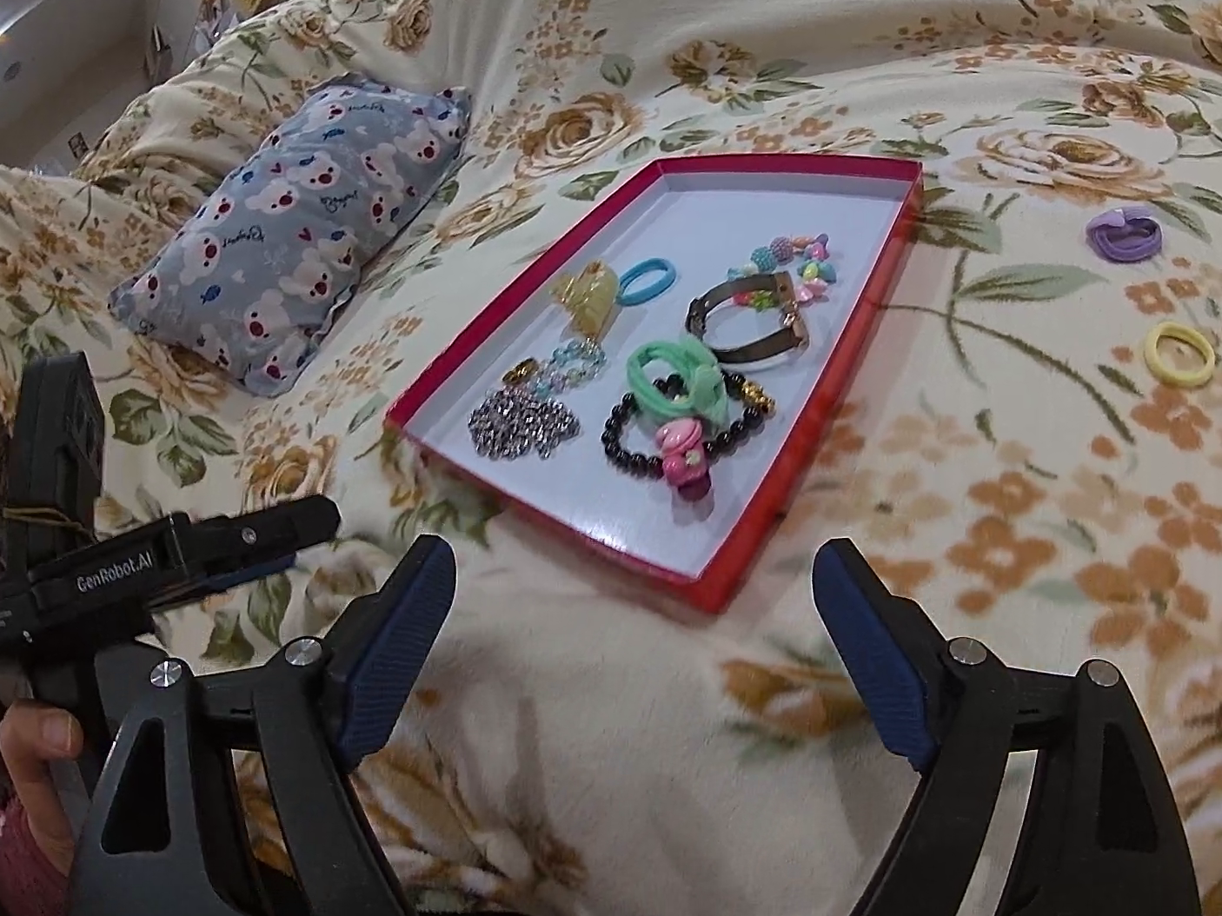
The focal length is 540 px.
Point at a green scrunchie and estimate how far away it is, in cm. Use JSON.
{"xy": [688, 355], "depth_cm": 22.9}
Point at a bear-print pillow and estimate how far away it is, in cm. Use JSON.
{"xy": [249, 285], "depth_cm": 52.3}
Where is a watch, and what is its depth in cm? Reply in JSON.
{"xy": [790, 336], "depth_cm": 23.0}
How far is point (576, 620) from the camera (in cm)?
16.5
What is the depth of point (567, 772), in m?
0.131
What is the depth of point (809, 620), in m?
0.144
